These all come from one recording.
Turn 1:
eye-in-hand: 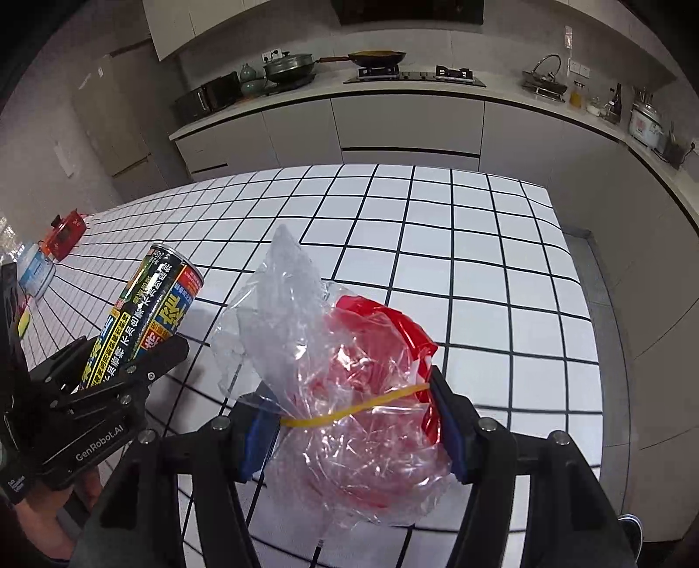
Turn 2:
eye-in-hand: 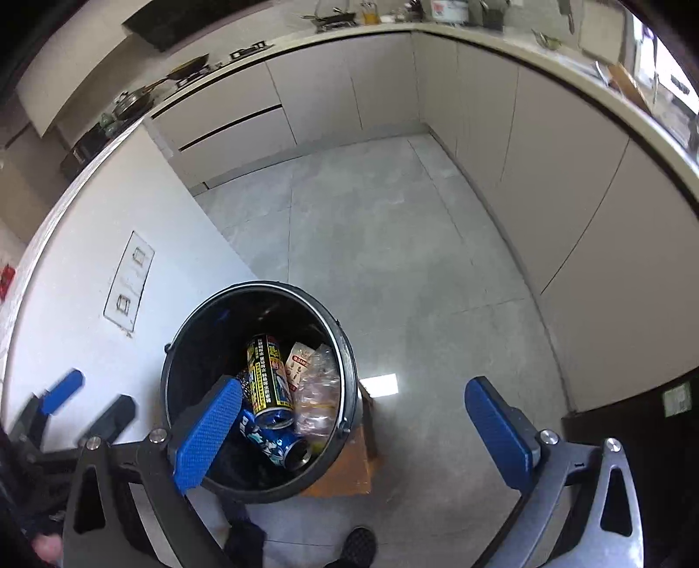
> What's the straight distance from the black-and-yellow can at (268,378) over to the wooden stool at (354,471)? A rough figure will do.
My estimate is 237 mm.
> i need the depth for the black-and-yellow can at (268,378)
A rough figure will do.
321 mm from the camera.
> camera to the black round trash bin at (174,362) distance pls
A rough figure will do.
Maybe 279 mm.
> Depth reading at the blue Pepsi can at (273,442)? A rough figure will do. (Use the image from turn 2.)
The depth is 305 mm.
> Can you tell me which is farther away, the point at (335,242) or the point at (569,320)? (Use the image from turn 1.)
I'd go with the point at (335,242).
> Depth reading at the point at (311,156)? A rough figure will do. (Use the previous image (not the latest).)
Close to 1451 mm.
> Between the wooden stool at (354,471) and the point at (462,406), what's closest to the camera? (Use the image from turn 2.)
The wooden stool at (354,471), I think.
